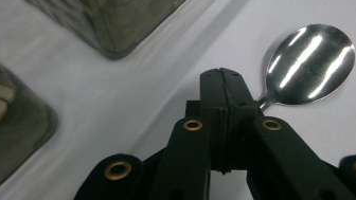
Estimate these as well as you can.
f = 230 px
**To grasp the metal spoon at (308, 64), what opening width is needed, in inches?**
1.7 in

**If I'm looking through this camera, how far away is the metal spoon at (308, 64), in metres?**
0.114 m

